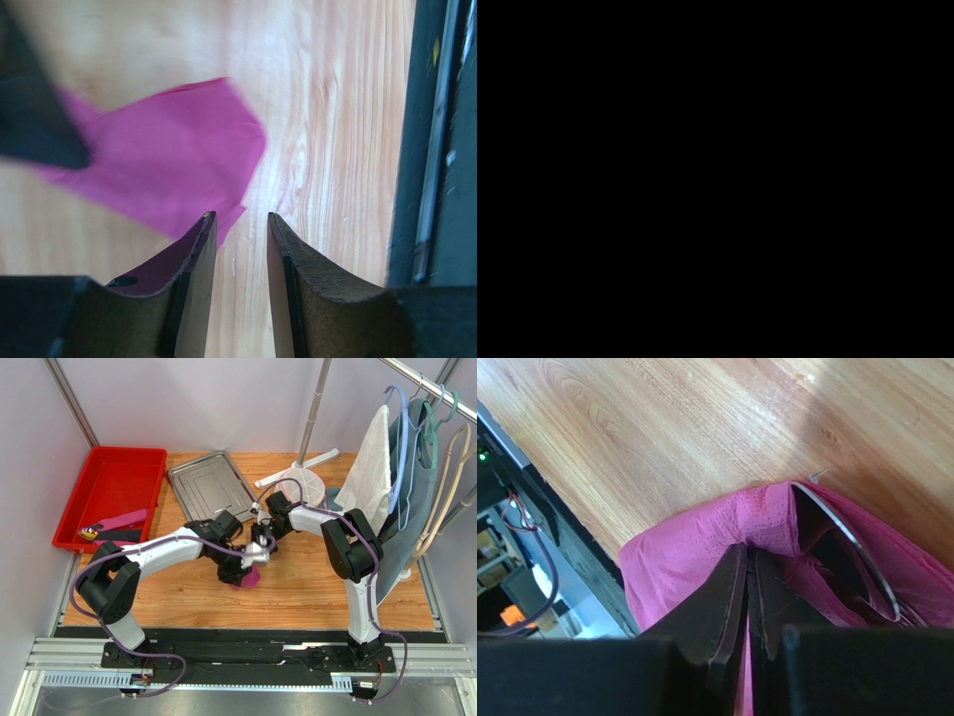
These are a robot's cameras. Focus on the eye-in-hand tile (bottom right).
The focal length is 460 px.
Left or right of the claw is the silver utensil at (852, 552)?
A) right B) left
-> A
